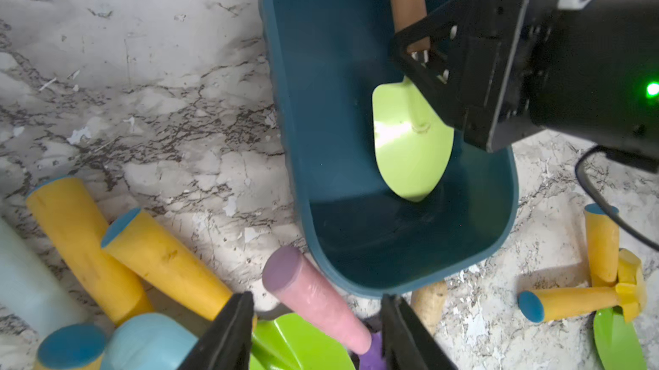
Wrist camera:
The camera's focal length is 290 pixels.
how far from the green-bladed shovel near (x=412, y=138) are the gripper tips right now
15.8 cm.
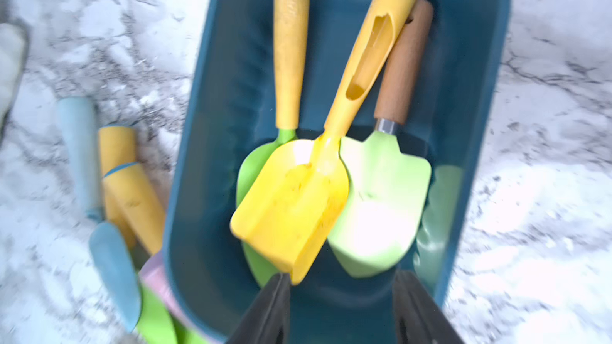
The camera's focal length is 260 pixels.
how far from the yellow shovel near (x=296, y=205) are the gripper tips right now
10.0 cm.
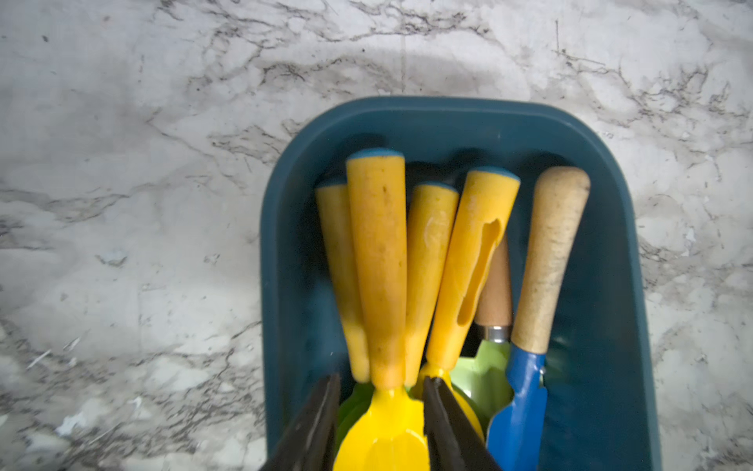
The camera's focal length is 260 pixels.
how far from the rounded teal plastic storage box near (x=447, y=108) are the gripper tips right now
10.6 cm.
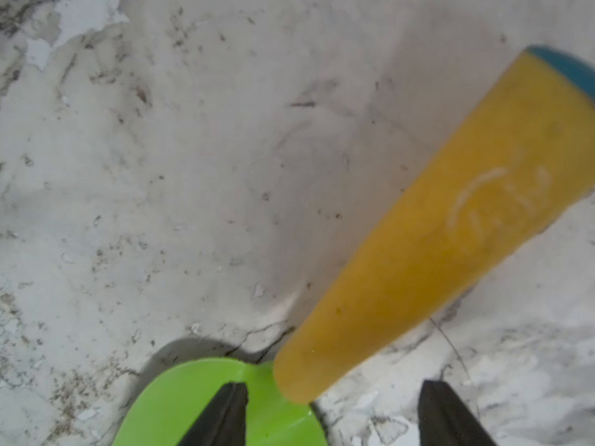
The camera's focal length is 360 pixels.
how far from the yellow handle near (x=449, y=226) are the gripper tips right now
5.8 cm.
